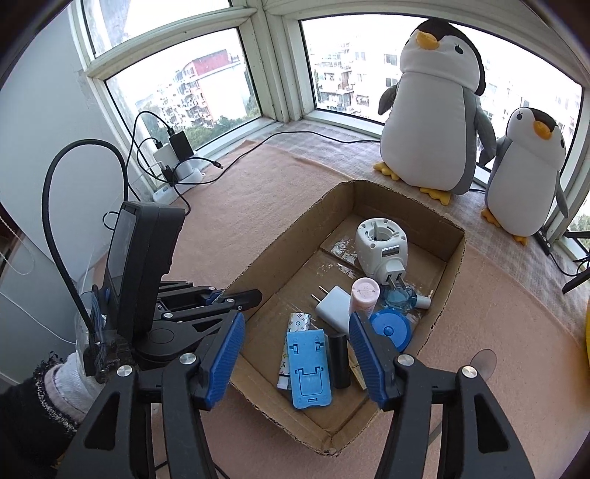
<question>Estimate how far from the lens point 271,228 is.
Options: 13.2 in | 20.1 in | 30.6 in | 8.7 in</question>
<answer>13.2 in</answer>
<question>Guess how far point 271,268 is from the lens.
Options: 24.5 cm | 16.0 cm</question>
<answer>24.5 cm</answer>
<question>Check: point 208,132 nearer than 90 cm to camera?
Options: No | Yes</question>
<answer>Yes</answer>
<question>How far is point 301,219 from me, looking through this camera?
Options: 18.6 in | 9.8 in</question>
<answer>9.8 in</answer>
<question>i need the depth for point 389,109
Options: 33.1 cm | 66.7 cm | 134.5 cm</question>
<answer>33.1 cm</answer>
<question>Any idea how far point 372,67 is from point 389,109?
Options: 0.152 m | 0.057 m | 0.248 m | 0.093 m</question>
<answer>0.152 m</answer>
